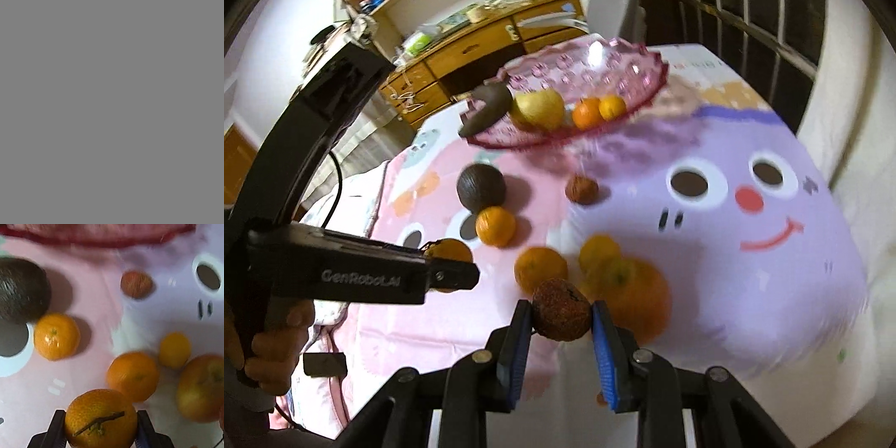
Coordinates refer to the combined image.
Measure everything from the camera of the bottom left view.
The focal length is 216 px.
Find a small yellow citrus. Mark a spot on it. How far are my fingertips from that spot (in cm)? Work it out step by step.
Where the fingertips would meet: pixel (97, 419), depth ≈ 13.1 cm
Small yellow citrus: pixel (175, 349), depth ≈ 19.0 cm
Forward = object depth − fingertip depth = 19.0 − 13.1 = 5.9 cm
Right of the fingertips ≈ 7.2 cm
Down from the fingertips ≈ -4.7 cm
Total distance = √(forward² + right² + down²) = √(5.9² + 7.2² + (-4.7)²) = 10.4 cm
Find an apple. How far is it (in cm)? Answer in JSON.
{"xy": [207, 391], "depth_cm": 16.4}
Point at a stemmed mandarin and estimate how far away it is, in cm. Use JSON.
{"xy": [100, 424], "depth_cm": 9.8}
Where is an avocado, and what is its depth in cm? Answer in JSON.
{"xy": [15, 293], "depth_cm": 15.2}
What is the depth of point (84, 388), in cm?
20.2
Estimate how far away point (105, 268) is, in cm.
21.3
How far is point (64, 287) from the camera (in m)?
0.20
